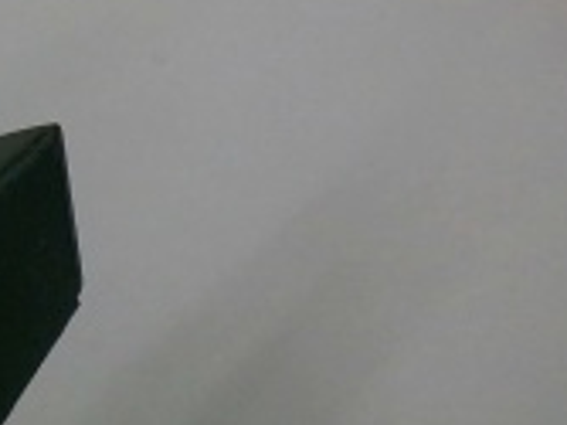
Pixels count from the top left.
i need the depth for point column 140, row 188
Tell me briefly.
Point column 140, row 188 sits about 18.9 centimetres away.
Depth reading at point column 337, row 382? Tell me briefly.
Roughly 17.2 centimetres.
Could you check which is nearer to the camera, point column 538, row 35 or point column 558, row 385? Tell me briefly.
Point column 558, row 385 is the nearer one.
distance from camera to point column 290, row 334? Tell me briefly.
Depth: 17.6 centimetres.
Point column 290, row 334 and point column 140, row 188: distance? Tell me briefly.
I'd say 5.3 centimetres.
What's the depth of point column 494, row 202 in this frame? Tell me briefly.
Roughly 20.1 centimetres.
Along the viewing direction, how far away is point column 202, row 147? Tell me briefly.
Looks like 19.7 centimetres.
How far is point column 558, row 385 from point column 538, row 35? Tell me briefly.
About 11.9 centimetres, straight-line.
